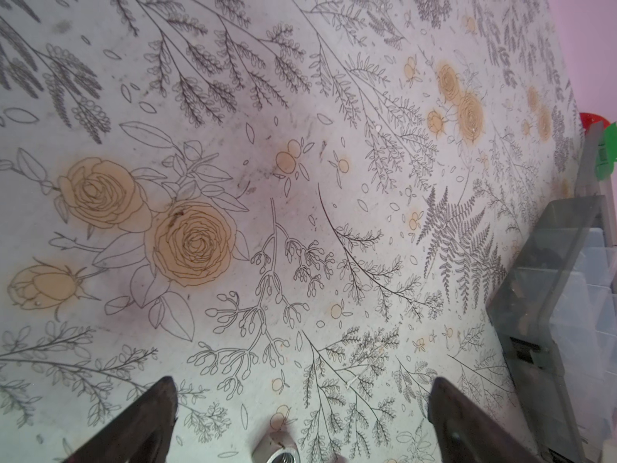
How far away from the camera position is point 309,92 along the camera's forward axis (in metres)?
0.161

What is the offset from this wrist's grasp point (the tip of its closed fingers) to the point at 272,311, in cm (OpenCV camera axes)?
(-1.9, -1.1, 5.7)

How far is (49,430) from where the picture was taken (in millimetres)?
99

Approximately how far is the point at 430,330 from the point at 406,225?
91 mm

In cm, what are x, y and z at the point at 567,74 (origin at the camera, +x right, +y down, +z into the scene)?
(36.1, -20.4, 37.6)

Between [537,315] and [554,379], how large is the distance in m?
0.076

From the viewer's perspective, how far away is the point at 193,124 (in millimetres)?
128

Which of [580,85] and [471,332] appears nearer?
[471,332]

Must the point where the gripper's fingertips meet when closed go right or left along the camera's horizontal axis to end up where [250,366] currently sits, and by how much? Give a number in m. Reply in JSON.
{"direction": "left", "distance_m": 0.030}

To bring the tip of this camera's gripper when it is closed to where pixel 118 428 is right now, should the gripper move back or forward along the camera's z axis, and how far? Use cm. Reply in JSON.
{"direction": "back", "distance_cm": 2.4}

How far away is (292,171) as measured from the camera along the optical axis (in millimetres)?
155

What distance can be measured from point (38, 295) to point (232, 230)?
0.079 m

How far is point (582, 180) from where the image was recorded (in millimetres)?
331

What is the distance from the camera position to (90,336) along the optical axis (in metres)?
0.106

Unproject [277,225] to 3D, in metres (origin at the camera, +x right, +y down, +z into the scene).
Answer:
(-0.018, -0.002, 0.150)

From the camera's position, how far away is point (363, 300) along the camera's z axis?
0.184 m

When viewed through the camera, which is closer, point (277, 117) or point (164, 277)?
point (164, 277)

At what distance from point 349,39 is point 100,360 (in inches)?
8.55

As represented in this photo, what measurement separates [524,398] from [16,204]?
1.504ft

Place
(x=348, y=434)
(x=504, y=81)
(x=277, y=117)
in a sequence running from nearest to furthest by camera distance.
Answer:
1. (x=277, y=117)
2. (x=348, y=434)
3. (x=504, y=81)

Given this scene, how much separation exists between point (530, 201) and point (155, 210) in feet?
1.297

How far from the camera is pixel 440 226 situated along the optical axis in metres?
0.229

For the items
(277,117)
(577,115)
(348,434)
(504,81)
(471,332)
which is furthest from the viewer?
(577,115)

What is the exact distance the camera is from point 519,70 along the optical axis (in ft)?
0.988

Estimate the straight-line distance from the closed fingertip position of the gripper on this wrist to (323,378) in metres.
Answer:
0.083

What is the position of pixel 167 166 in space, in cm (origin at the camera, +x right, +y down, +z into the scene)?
(-6.6, -2.8, 12.2)

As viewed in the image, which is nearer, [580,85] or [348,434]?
[348,434]
